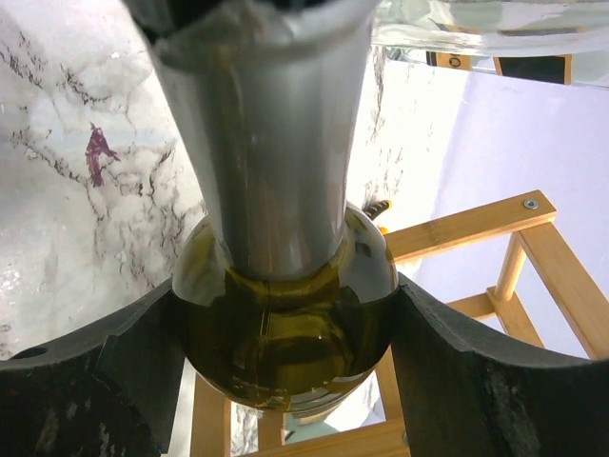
1. Say which is more distant from the camera: the spot at pixel column 467, row 174 or the spot at pixel column 34, row 26.
the spot at pixel column 467, row 174
2. Is it the case that the spot at pixel column 71, row 225 lies farther from the camera than the spot at pixel column 357, row 228? Return a boolean.
true
3. What's the distance between the spot at pixel column 357, row 228 and the spot at pixel column 467, row 174?
about 51.5 cm
